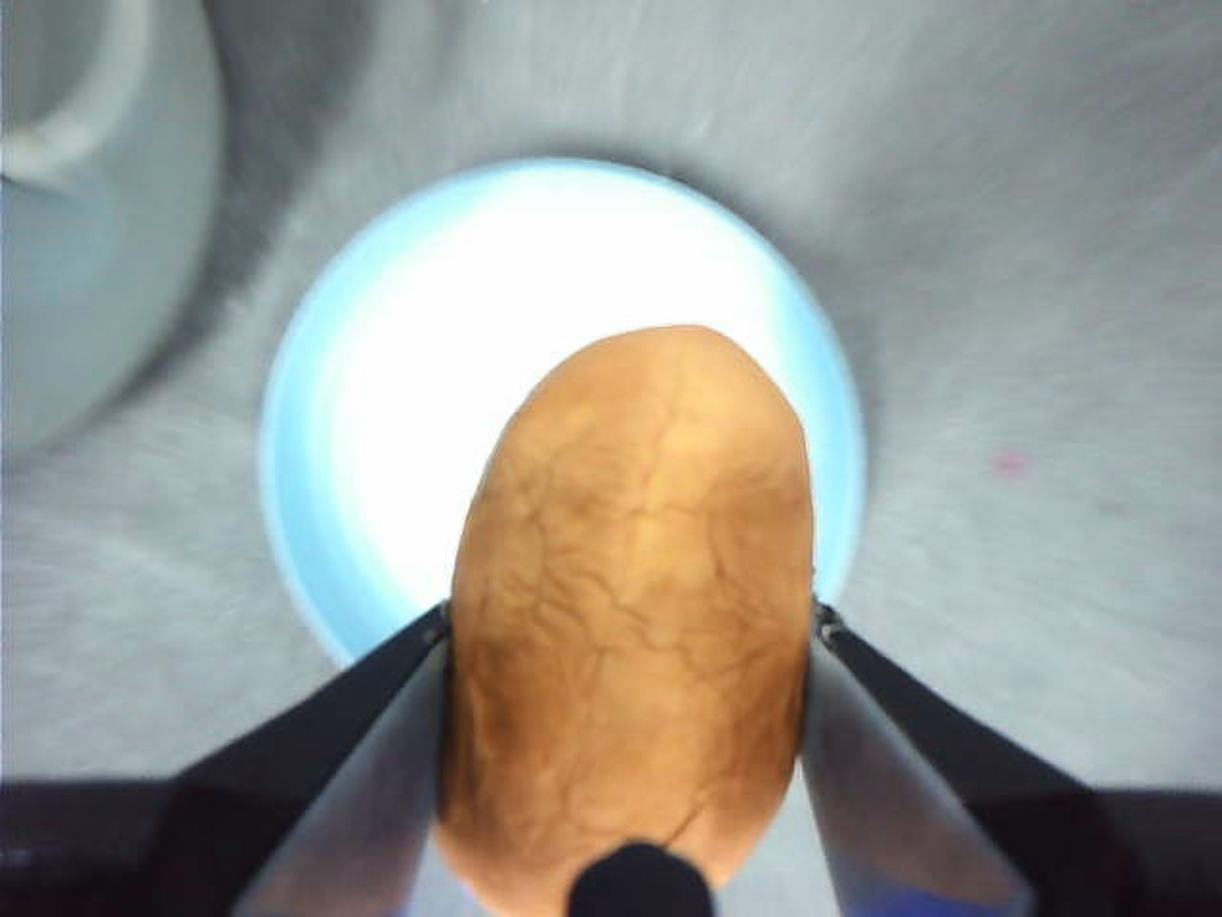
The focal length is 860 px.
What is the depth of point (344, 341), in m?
0.294
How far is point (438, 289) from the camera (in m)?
0.297
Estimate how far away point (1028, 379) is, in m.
0.296
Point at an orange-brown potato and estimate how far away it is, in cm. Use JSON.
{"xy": [631, 602], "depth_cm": 9.9}
